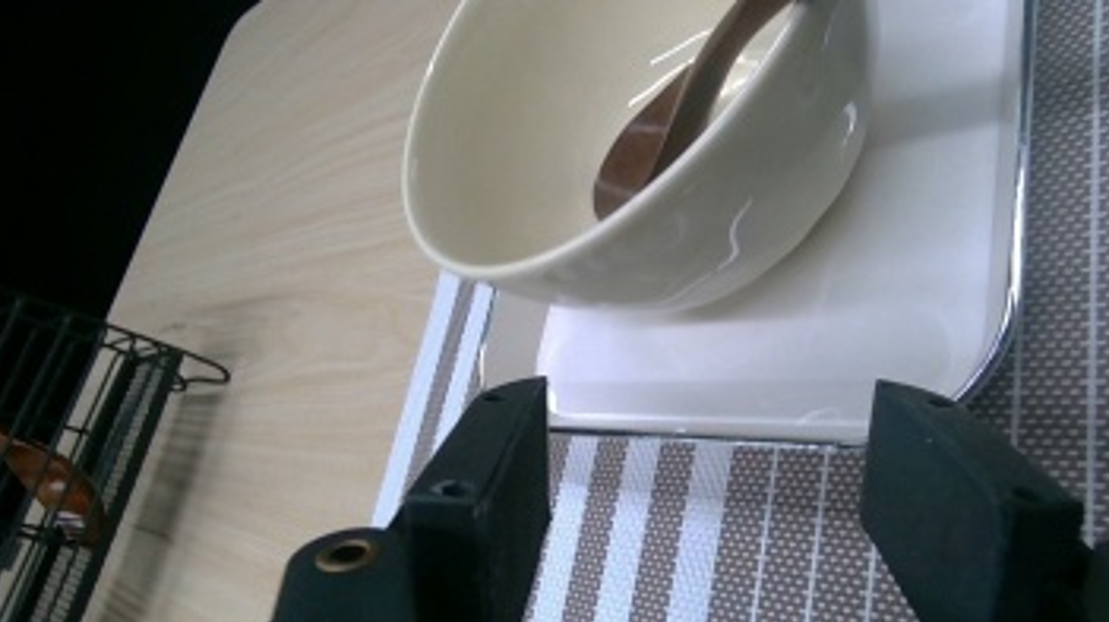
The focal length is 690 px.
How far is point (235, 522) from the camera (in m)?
0.325
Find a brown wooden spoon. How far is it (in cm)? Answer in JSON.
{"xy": [680, 124], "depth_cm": 15.2}
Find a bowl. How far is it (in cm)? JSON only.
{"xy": [551, 67], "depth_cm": 20.0}
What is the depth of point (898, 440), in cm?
9.0
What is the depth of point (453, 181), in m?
0.184
